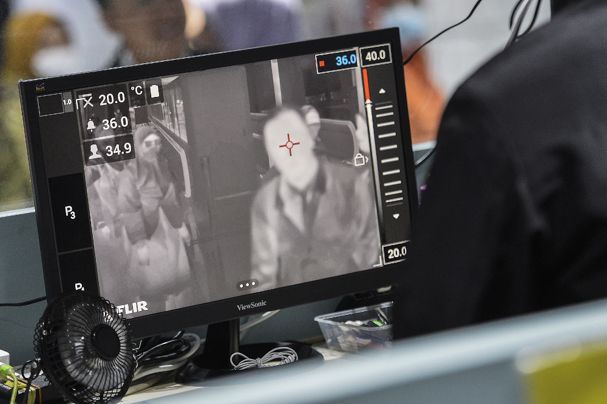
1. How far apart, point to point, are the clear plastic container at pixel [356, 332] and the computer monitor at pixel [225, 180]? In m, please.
Around 0.27 m, point to point.
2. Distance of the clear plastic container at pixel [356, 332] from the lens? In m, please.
The camera is 1.36 m from the clear plastic container at pixel [356, 332].
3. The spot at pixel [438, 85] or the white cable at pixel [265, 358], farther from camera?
The spot at pixel [438, 85], I'd say.
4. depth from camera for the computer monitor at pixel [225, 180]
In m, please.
Around 1.30 m.
